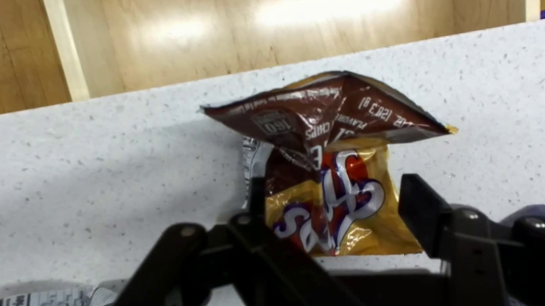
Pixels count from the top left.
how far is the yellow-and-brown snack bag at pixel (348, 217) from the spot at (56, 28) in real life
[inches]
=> 9.5 in
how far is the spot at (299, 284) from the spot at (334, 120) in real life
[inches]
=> 3.1 in
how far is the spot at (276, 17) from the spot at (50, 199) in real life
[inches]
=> 10.1 in
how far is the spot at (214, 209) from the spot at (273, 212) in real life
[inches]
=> 1.9 in
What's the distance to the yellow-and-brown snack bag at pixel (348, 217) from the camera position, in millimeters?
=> 185 mm
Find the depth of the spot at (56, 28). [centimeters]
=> 25.4 cm
